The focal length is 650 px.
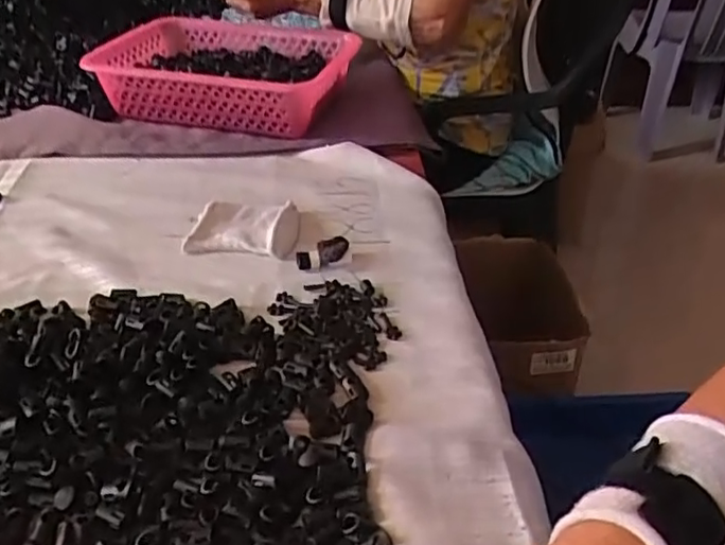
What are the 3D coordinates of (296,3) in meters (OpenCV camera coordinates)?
(-0.075, -0.303, 0.739)

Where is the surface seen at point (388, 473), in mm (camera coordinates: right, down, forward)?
(16, 120, 390)

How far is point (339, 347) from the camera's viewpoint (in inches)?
18.43

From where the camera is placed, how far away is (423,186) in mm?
600

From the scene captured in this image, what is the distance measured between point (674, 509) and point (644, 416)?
477 millimetres

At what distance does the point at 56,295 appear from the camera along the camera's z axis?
0.523m

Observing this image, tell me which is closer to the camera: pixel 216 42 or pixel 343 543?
pixel 343 543

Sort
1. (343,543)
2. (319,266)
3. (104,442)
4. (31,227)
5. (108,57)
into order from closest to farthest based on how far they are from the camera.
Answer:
(343,543) → (104,442) → (319,266) → (31,227) → (108,57)

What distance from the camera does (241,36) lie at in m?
0.775

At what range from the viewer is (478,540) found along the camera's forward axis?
36.2 cm

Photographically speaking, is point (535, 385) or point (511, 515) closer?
point (511, 515)

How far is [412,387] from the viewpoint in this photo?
0.441m

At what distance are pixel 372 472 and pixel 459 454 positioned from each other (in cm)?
5.5

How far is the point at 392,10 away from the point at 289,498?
47.2cm

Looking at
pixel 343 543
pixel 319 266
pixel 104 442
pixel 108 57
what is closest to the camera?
pixel 343 543

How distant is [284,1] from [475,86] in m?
0.241

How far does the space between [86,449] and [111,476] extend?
23 mm

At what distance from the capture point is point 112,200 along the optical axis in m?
0.637

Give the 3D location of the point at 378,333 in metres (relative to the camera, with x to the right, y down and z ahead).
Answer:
(0.012, 0.045, 0.484)

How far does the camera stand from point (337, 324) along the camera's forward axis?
1.600 ft

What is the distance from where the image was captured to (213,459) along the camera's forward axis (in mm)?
397

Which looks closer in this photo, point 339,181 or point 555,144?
point 339,181

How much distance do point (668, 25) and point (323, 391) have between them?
1.152 m
